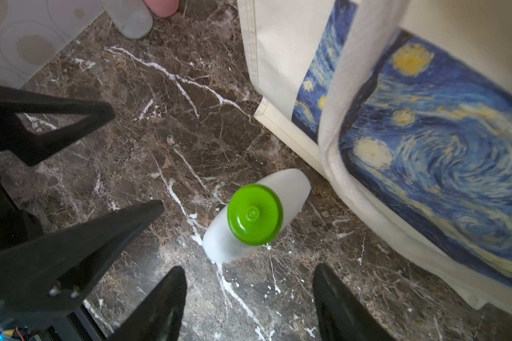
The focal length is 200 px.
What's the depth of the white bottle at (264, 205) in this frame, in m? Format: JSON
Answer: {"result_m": 0.089}
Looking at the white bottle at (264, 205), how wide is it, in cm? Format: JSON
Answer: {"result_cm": 2.5}
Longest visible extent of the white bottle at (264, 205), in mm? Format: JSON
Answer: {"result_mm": 85}
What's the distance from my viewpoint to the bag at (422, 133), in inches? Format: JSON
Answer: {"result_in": 5.0}
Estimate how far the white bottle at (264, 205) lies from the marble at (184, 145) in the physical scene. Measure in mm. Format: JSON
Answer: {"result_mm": 254}
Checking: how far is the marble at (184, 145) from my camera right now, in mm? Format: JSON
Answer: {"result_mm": 314}
